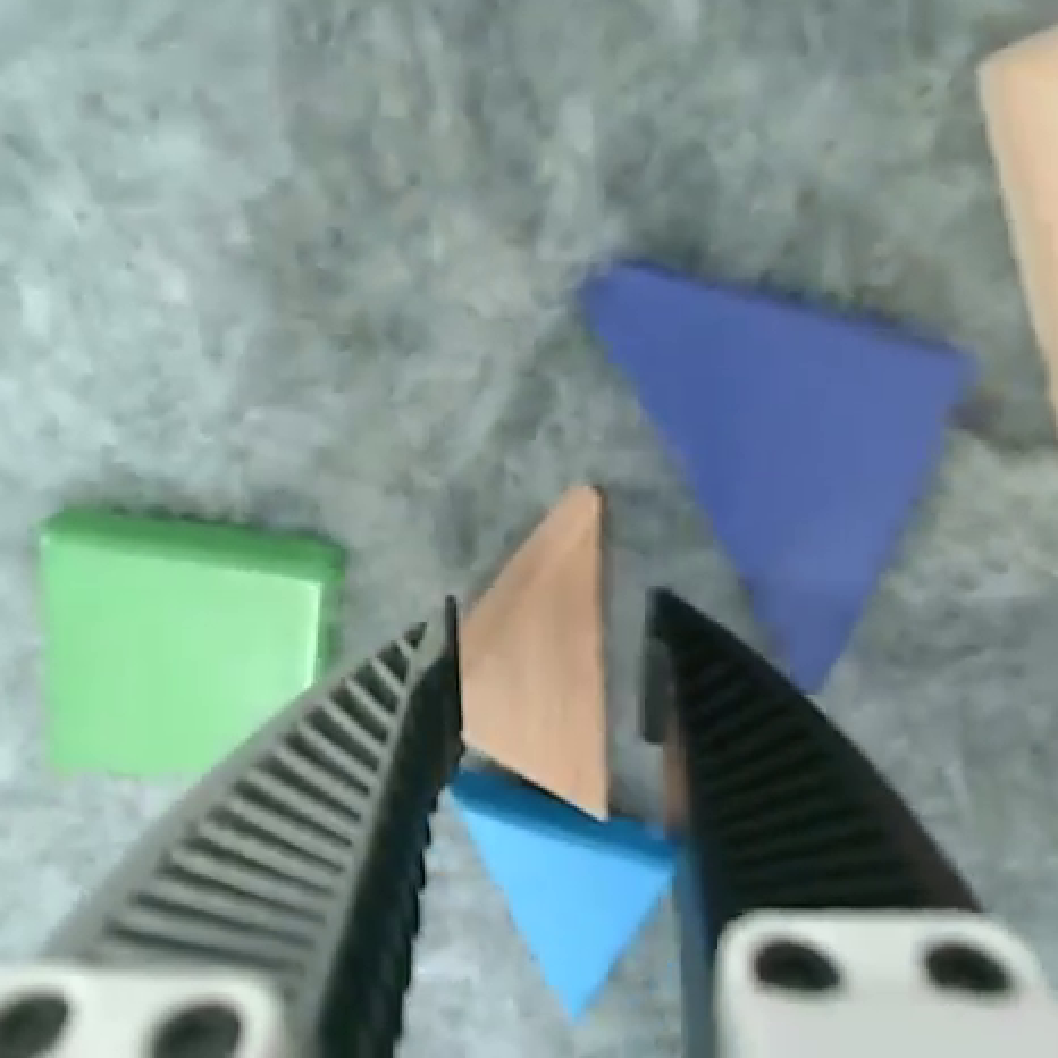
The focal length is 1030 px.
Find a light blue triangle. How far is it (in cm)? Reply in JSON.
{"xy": [568, 884], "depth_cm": 13.5}
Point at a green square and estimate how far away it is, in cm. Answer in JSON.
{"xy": [178, 636], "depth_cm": 11.9}
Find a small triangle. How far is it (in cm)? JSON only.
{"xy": [543, 684], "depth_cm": 12.5}
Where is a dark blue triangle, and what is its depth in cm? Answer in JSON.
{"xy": [788, 434], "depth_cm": 10.6}
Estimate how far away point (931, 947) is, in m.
0.07
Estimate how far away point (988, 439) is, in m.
0.12
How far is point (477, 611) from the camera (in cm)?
12.5
